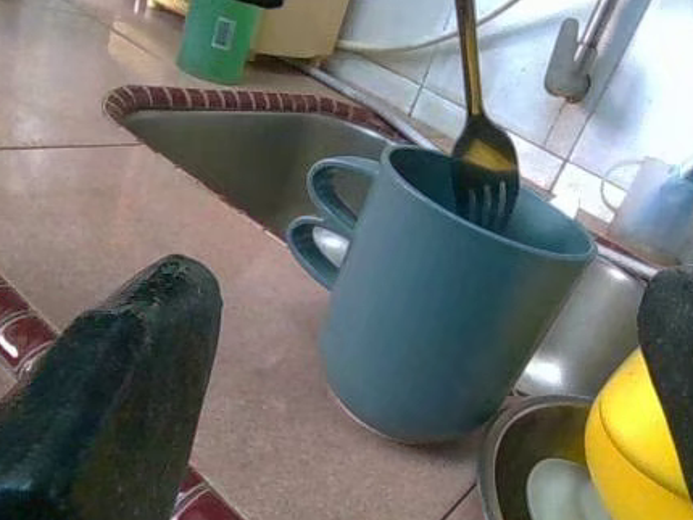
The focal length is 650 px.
How far are the fork @ (479, 124) and pixel (481, 245) from each other in centimeters? Reply in plain English.
Answer:
About 7.5 cm, straight-line.
How far are pixel (634, 84) and pixel (521, 297) from each other in centimeters? Reply in plain English.
Answer:
About 50.6 cm, straight-line.
How far are pixel (334, 491) and pixel (556, 171) from each other in centimeters? Reply in plain English.
Answer:
About 54.7 cm, straight-line.
How far are pixel (668, 288) and pixel (664, 145) from each other in centimeters? Reply in plain English.
Answer:
About 60.1 cm, straight-line.
please estimate depth for the fork @ (479, 124)
Report lengths in centimeters. Reply in plain English.
Answer:
Estimated at 25.9 cm.
Note to self: check how much farther pixel (664, 145) is from the camera than pixel (668, 288). Report lengths in centimeters. Reply in plain English.
Answer:
Estimated 52.6 cm.
What distance separates pixel (481, 245) from the camera in centimeters? Reply in plain English.
Answer:
It's about 20.4 cm away.
Tell me the distance from the viewpoint to pixel (634, 84). Report lengths in centimeters. Reply in plain English.
Answer:
Maybe 62.6 cm.
